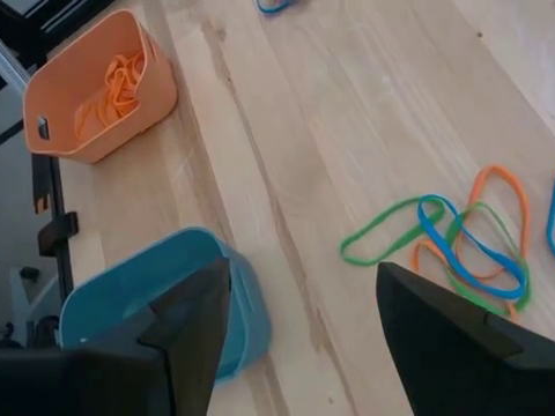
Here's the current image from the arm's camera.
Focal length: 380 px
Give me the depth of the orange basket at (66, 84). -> 40.4 centimeters
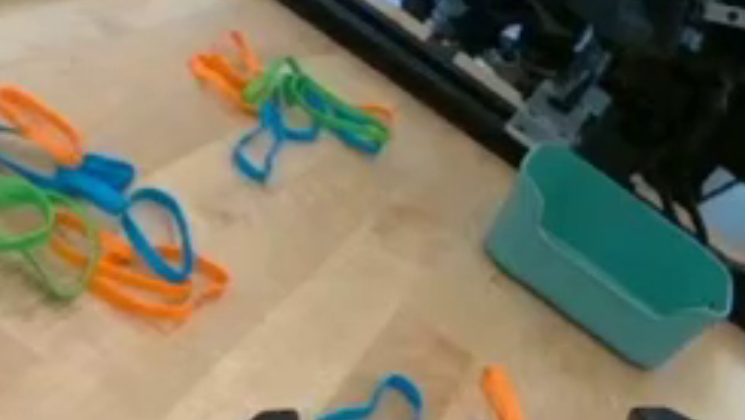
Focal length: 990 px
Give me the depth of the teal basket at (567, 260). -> 59.6 centimeters
